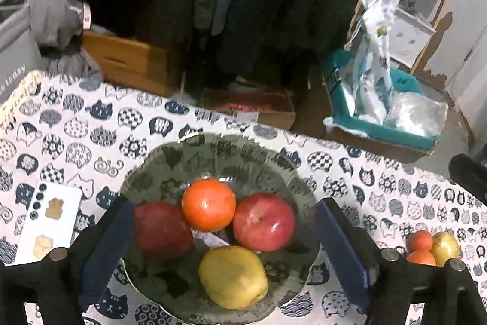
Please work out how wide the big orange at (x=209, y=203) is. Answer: Looks like 0.063 metres.
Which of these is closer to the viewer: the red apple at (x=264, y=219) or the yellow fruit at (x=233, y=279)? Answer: The yellow fruit is in front.
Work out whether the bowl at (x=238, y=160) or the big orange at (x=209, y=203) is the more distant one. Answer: It would be the bowl.
